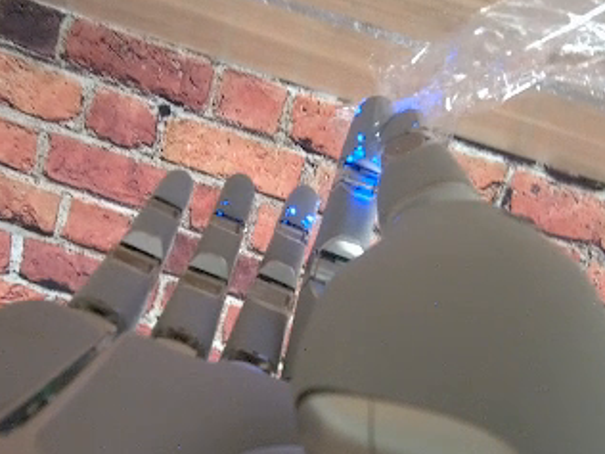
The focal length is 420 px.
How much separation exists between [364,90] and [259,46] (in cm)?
12.3

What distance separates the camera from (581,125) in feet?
1.191

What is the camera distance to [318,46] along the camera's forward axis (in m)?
0.372

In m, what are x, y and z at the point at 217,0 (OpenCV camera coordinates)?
(-0.066, -0.159, 0.338)

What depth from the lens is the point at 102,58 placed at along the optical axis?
1.784 ft

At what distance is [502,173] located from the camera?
1.880ft

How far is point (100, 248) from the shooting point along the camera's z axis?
0.569 m

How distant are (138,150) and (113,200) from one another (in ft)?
0.232

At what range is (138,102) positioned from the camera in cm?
54.9

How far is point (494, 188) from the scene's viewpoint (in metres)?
0.575

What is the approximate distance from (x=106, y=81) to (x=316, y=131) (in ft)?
0.904

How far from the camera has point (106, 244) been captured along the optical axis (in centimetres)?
57.0

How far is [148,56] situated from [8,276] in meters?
0.340

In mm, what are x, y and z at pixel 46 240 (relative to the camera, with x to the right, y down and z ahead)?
(-351, 18, 566)

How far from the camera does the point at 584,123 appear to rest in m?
0.355

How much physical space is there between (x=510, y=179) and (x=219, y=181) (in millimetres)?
380

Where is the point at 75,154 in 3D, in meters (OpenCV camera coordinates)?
(-0.299, -0.087, 0.553)
